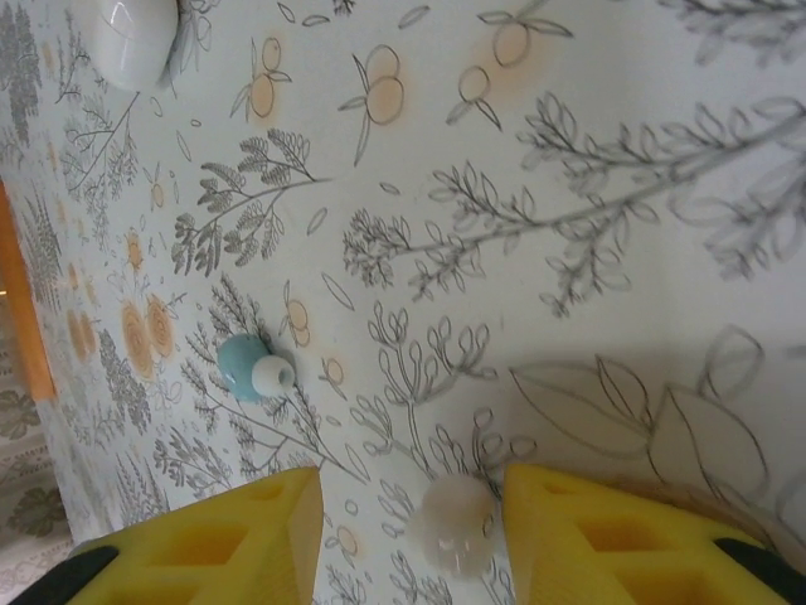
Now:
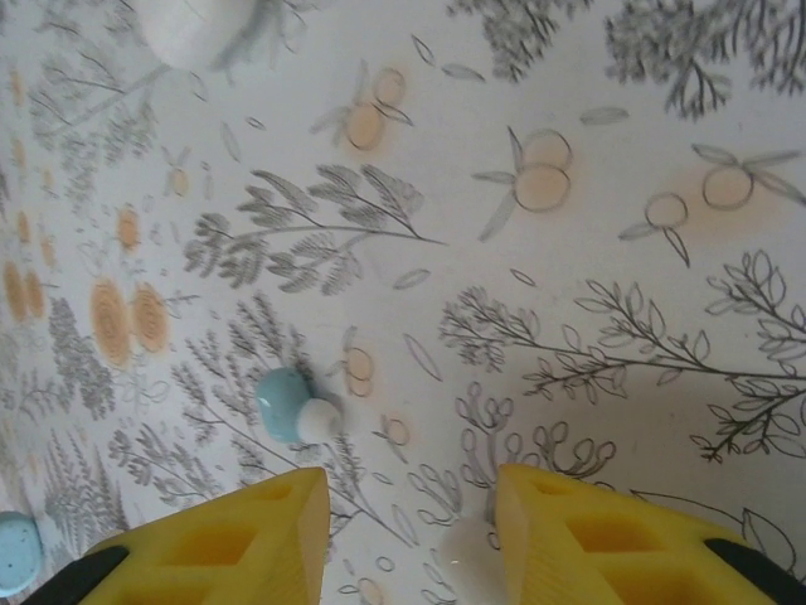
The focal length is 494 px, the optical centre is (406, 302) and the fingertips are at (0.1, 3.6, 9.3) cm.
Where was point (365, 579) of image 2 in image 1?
[340, 527]
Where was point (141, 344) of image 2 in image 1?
[158, 352]
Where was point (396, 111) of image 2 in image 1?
[279, 73]
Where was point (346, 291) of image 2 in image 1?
[277, 250]
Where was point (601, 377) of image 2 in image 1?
[463, 262]
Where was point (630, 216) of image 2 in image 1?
[450, 99]
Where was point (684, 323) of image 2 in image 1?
[510, 185]
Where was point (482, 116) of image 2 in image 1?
[334, 53]
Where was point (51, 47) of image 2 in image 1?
[67, 112]
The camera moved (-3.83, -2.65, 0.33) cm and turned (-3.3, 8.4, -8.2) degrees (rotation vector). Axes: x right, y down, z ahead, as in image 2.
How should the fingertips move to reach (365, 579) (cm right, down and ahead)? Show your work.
Same point in image 1: (340, 527)
Lens distortion: small
Without the rotation = (340, 527) rotated by (3.3, -8.4, 8.2) degrees = (237, 484)
Parallax in x = 237 - 365 = -128 px
Pixels from centre = 237 - 406 = -169 px
Depth = (focal length · move right - pixels from centre · move ahead) / parallax = (494 · (-3.83) - (-169) · 0.33) / (-128) = (-1892.02 - (-55.77)) / (-128) = -1836.25 / (-128) = 14.3 cm
Right of the camera = (x - centre x) · depth / focal length = (365 - 406) · 14.3 / 494 = -1.2 cm
Down from the camera = (y - centre y) · depth / focal length = (579 - 302) · 14.3 / 494 = 8.0 cm
Offset = (right, down, depth) - fingertips = (-1.2, 8.0, 14.3) - (0.1, 3.6, 9.3) = (-1.3, 4.4, 5.0) cm
Between the fingers? no
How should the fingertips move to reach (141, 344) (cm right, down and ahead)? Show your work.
Same point in image 1: (158, 352)
Lens distortion: small
Without the rotation = (158, 352) rotated by (3.3, -8.4, 8.2) degrees = (57, 282)
Parallax in x = 57 - 141 = -84 px
Pixels from centre = 57 - 406 = -349 px
Depth = (focal length · move right - pixels from centre · move ahead) / parallax = (494 · (-3.83) - (-349) · 0.33) / (-84) = (-1892.02 - (-115.17)) / (-84) = -1776.85 / (-84) = 21.2 cm
Right of the camera = (x - centre x) · depth / focal length = (141 - 406) · 21.2 / 494 = -11.4 cm
Down from the camera = (y - centre y) · depth / focal length = (344 - 302) · 21.2 / 494 = 1.8 cm
Offset = (right, down, depth) - fingertips = (-11.4, 1.8, 21.2) - (0.1, 3.6, 9.3) = (-11.5, -1.8, 11.9) cm
Between the fingers? no
